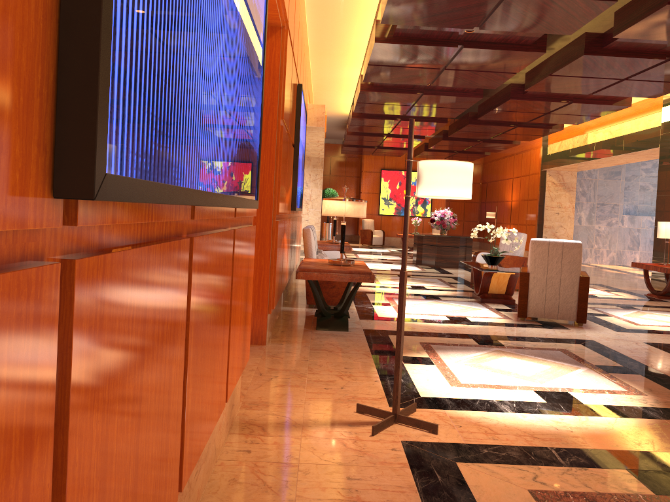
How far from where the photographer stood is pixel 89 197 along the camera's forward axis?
786mm

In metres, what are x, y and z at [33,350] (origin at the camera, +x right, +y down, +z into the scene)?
(-0.40, 0.16, 0.76)

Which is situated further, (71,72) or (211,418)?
(211,418)

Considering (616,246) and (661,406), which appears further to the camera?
(616,246)

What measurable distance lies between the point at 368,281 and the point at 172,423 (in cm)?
386

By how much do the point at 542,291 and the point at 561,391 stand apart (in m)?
2.78

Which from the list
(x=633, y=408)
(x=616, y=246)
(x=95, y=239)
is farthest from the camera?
(x=616, y=246)

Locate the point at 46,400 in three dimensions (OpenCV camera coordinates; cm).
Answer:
(-40, 24, 80)

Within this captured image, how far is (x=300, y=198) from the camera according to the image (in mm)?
7956

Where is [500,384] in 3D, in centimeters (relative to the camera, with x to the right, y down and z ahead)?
(115, 109, 404)

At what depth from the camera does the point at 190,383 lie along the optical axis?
1737 mm

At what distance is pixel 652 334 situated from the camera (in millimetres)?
6254

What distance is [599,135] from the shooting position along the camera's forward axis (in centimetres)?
1405

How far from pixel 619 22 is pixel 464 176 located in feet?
15.3

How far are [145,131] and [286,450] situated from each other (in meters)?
2.11

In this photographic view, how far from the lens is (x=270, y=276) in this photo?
484 cm

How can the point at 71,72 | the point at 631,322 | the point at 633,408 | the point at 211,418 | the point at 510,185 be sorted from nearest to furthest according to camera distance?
the point at 71,72
the point at 211,418
the point at 633,408
the point at 631,322
the point at 510,185

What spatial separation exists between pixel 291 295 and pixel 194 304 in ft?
19.9

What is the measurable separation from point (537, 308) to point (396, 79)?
4.33 metres

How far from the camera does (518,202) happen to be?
19468 millimetres

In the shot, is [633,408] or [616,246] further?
[616,246]

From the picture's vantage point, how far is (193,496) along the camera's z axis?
6.90 feet

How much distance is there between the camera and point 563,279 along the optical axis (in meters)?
6.47
